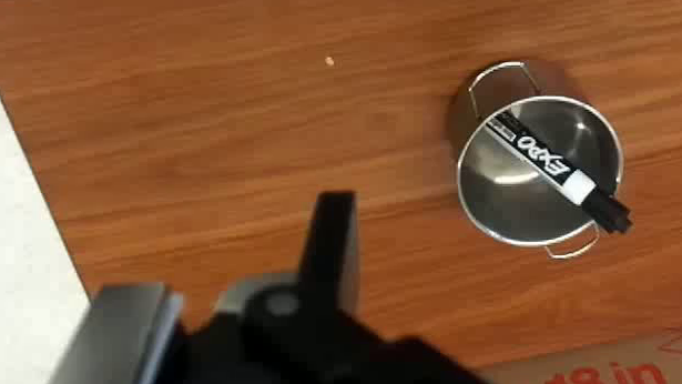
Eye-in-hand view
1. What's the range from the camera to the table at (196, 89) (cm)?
49.8
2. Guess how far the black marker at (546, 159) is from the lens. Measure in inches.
18.1
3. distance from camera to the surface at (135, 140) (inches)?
20.3
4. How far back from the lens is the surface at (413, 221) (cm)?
54.2
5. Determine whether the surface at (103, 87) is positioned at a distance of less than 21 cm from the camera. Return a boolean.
False
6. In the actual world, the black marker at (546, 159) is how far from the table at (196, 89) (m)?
0.212
